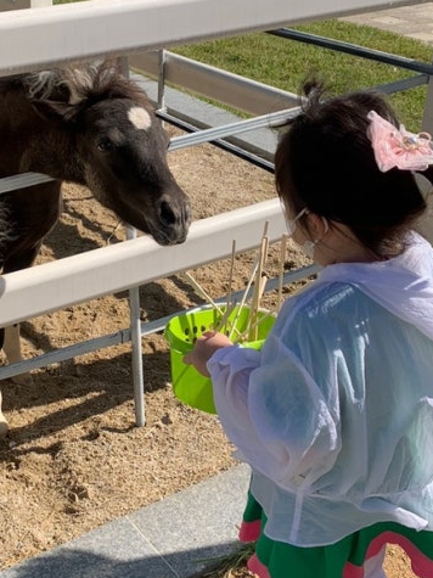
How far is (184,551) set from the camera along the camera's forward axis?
2.39 metres

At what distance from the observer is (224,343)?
1.68 meters

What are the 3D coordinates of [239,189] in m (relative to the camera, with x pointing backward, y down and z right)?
(-4.92, -0.56, 0.12)

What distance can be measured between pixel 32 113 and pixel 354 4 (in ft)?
3.19

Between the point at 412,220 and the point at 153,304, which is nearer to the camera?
the point at 412,220

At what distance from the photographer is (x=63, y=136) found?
248 centimetres

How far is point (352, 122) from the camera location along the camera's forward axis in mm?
1461

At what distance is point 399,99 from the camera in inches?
244

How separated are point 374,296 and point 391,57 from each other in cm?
123

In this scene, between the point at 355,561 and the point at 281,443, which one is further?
the point at 355,561

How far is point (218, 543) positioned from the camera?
2.43 meters

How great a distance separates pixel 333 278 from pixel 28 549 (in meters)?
1.41

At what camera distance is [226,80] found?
3682 mm

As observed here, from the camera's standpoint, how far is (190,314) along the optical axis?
6.97 feet

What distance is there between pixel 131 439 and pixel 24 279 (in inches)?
40.0

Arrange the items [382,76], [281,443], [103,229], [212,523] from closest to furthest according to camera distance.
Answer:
[281,443] < [212,523] < [103,229] < [382,76]

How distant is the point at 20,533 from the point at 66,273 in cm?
85

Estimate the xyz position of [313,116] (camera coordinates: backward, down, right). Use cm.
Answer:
(-151, -30, 16)

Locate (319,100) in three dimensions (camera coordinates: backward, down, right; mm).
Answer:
(-1569, -335, 181)

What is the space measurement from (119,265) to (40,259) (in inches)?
79.9

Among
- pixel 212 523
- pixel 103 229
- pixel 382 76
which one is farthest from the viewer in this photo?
pixel 382 76

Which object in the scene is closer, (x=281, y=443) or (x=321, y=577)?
(x=281, y=443)

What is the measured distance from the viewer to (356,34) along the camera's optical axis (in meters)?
7.85
